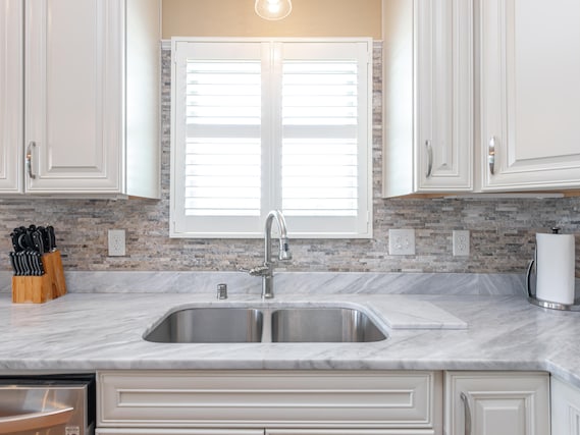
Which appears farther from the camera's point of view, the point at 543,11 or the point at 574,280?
the point at 574,280

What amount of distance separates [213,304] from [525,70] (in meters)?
1.44

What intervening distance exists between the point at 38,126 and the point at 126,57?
418 millimetres

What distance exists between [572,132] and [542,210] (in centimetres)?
72

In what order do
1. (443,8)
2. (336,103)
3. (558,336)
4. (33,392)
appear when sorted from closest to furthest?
(33,392) < (558,336) < (443,8) < (336,103)

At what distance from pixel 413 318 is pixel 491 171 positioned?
600 millimetres

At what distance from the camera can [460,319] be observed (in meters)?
1.30

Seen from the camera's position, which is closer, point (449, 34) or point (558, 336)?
point (558, 336)

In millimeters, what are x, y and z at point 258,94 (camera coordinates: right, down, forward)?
(-149, -575, 1718)

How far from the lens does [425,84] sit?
1.39m

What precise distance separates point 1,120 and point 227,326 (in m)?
1.18

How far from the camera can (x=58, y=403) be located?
94 cm

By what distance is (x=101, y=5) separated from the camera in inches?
52.9

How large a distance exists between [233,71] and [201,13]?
33cm

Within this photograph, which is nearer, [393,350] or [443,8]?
[393,350]

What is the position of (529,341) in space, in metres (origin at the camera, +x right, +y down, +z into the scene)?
(0.70, 0.37, 1.11)

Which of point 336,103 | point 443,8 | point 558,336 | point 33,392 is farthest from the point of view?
point 336,103

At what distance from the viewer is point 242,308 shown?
158 centimetres

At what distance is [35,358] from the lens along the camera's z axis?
0.95 m

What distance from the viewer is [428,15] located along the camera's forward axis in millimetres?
1391

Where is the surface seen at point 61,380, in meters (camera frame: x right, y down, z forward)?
(-0.61, 0.44, 0.97)

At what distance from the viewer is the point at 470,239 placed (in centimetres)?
175

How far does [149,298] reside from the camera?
160 centimetres
